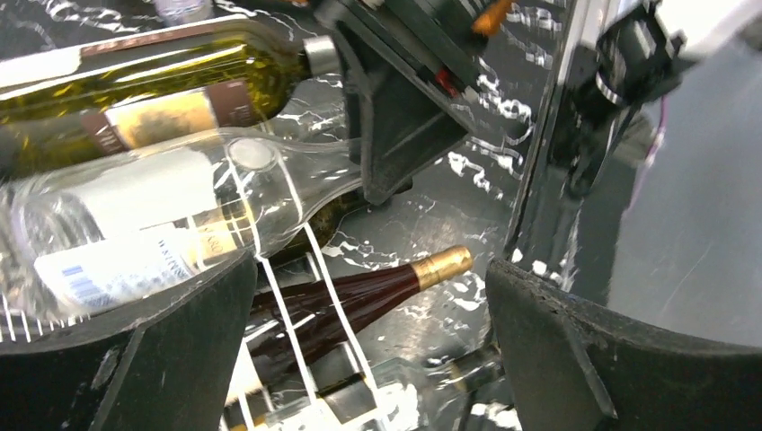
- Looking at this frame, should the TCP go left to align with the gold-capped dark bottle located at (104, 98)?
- Yes
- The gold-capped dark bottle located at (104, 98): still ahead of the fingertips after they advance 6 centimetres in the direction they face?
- Yes
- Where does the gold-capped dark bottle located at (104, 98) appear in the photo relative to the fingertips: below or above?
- Above
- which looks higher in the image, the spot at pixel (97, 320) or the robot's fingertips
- The robot's fingertips
